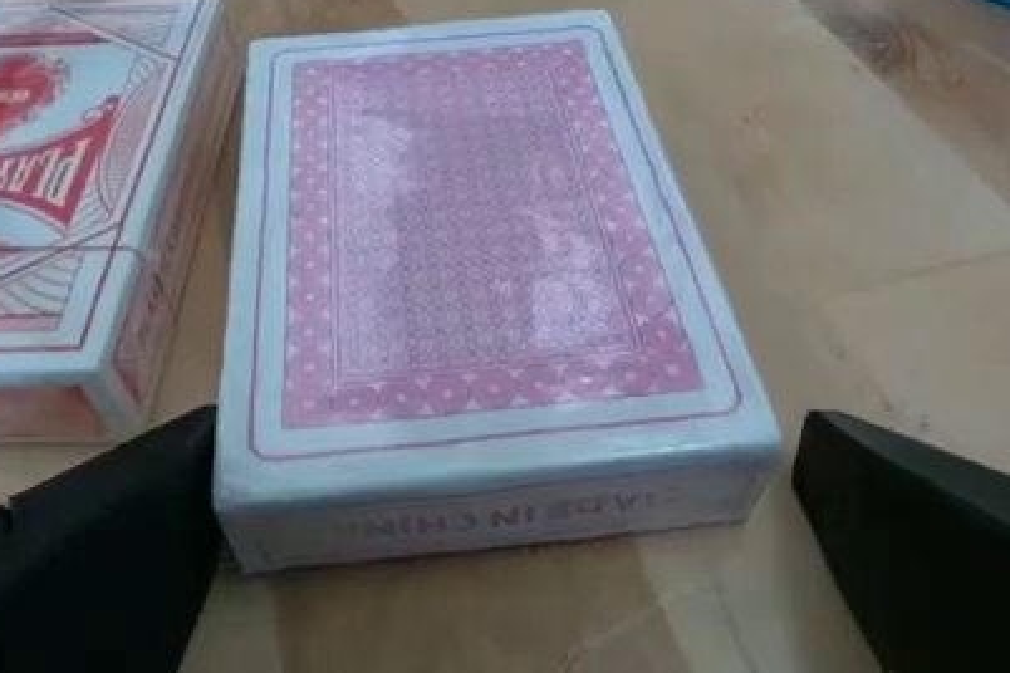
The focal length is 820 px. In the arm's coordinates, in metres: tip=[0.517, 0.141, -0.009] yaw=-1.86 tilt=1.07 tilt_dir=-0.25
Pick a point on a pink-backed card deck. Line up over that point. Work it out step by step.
Pink-backed card deck: pixel (486, 277)
Where the gripper would land: (525, 440)
Offset right in the picture ≈ -0.005 m
Offset up in the picture ≈ 0.015 m
Picture right, in the arm's axes = (cos(yaw), sin(yaw)) = (cos(-1.86), sin(-1.86)) = (-0.285, -0.958)
Picture up, in the arm's axes = (-sin(yaw), cos(yaw)) = (0.958, -0.285)
Move = offset right × picture right + offset up × picture up = -0.005 × (-0.285, -0.958) + 0.015 × (0.958, -0.285) = (0.016, 0.001) m
Goal = tip + move = (0.517, 0.141) + (0.016, 0.001) = (0.533, 0.142) m
Length of the move = √(0.016² + 0.001²) = 0.016 m
Lined up already (within 0.02 m)? 0.016 < 0.02, so yes
